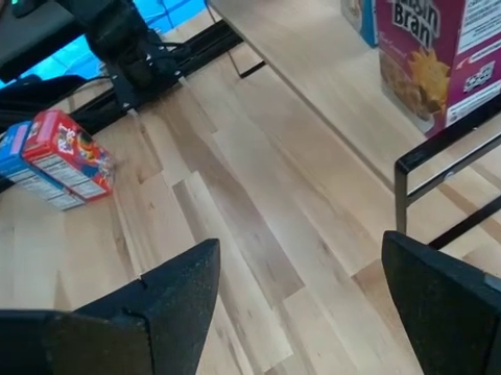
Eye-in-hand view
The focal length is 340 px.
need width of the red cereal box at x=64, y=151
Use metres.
0.082m.
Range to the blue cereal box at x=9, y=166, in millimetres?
439mm.
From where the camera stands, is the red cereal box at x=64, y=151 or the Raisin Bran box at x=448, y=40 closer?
The Raisin Bran box.
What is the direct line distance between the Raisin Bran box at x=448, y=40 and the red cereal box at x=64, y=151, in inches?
18.3in.
